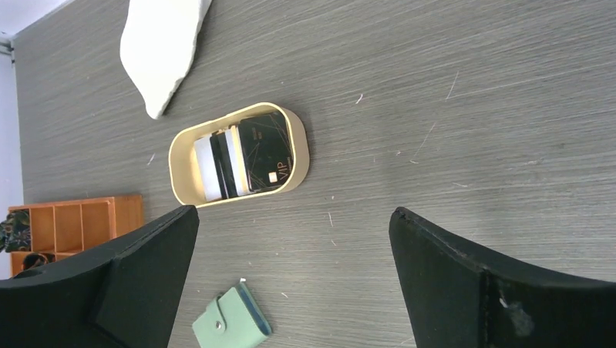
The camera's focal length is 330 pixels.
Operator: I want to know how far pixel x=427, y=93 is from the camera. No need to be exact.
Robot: 0.33m
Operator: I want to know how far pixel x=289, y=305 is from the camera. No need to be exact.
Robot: 0.40m
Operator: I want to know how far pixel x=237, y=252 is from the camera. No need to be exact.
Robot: 0.44m
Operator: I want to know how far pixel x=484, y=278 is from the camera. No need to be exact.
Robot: 0.08m
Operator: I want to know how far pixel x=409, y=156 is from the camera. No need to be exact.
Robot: 0.34m
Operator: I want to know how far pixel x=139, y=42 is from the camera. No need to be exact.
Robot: 0.49m
